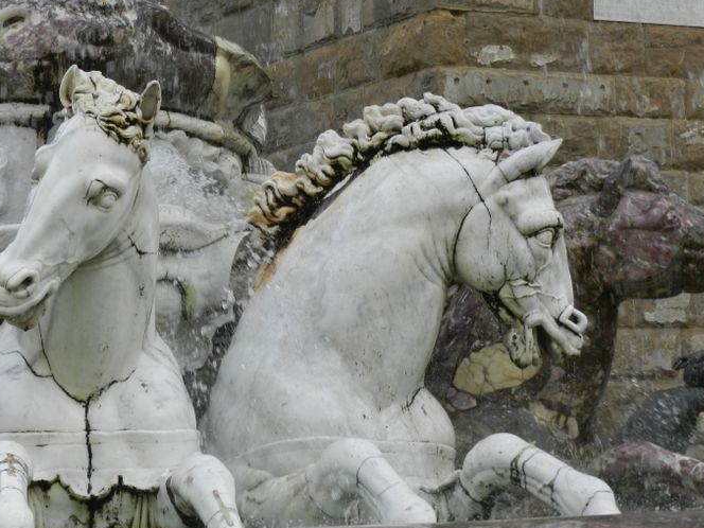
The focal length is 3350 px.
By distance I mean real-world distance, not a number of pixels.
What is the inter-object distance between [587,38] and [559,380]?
889 centimetres

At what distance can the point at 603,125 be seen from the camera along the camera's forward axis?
63.2 feet

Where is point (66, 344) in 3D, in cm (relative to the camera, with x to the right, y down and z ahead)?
(-60, 17, 709)

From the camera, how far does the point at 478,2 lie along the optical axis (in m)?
18.9

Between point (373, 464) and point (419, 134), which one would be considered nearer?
point (373, 464)

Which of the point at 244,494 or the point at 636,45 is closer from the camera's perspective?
the point at 244,494

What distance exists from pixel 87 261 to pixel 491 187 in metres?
1.34

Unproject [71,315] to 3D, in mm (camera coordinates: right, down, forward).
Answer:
(-591, 108, 7070)

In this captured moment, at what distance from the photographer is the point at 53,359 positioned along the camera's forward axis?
7125 millimetres

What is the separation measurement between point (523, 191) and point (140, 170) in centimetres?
129

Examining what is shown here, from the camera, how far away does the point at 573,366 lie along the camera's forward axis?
10768 mm

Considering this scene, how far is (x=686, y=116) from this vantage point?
774 inches

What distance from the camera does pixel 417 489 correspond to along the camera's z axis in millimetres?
7618

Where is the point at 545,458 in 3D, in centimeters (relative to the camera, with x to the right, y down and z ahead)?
(42, 42, 722)

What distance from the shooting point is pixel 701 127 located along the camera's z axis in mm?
19709

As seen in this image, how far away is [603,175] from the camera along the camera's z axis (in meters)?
11.4

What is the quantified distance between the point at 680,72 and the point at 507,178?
11.9 meters

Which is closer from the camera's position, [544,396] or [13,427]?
[13,427]

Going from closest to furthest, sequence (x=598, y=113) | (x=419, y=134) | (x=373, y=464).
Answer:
(x=373, y=464) < (x=419, y=134) < (x=598, y=113)

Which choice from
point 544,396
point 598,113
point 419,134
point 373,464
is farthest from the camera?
point 598,113

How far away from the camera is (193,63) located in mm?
9646

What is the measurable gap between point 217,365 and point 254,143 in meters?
2.09

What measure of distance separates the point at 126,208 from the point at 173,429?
0.59 metres
